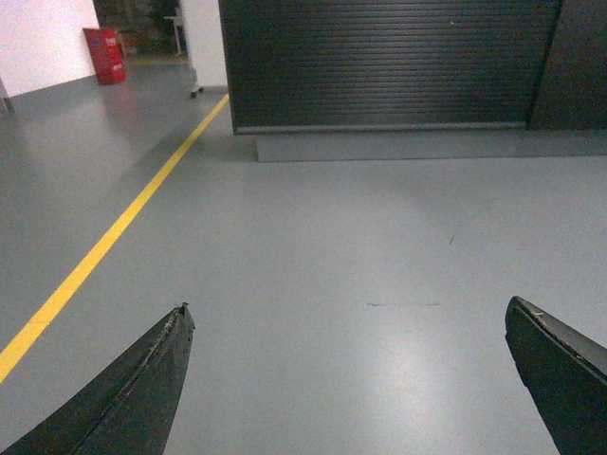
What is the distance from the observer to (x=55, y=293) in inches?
39.17

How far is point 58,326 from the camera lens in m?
0.891

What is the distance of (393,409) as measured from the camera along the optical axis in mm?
703

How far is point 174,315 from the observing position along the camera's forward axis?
0.307 ft

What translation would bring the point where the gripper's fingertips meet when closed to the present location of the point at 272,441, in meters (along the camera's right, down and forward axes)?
(-0.078, 0.333, 0.553)

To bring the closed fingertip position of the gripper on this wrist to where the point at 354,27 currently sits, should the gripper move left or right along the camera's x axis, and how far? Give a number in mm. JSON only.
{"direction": "right", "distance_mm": 151}

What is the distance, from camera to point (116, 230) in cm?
127.6

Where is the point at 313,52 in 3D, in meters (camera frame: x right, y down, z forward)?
(0.002, -0.731, 1.509)

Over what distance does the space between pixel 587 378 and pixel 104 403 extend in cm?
9.1

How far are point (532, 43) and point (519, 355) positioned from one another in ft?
5.941

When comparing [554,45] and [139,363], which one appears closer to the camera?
[139,363]

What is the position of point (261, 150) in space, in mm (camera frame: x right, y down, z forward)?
(-237, -396, 1756)

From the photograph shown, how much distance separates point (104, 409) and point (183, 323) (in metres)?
0.030

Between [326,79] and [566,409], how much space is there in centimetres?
162.7

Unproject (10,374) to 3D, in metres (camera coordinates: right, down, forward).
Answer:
(-0.619, 0.286, 0.774)

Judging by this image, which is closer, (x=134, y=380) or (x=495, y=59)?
(x=134, y=380)

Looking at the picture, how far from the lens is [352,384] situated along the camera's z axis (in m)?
0.749

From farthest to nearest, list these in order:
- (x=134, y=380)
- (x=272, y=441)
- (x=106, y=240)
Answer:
(x=106, y=240) → (x=272, y=441) → (x=134, y=380)

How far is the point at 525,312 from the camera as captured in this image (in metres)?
0.091

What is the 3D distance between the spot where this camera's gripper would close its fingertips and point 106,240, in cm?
130.8

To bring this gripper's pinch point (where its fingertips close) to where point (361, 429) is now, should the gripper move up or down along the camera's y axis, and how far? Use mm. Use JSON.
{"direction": "down", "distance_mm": 322}

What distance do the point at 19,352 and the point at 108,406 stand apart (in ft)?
3.271

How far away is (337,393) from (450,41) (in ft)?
4.608

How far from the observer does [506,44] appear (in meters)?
1.499

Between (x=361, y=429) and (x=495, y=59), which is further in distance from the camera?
(x=495, y=59)

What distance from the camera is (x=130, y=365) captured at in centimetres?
7.7

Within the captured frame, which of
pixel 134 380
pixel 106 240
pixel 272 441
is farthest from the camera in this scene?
pixel 106 240
